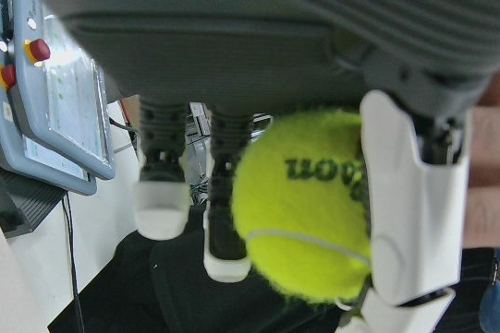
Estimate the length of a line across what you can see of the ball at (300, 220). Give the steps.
Physical size ≈ 6.0 cm
Endpoints: (296, 113), (304, 298)
Apparent size = √((304 - 296)² + (298 - 113)²) = 185 px
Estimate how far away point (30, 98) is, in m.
0.564
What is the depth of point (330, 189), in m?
0.123
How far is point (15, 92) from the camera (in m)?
0.562
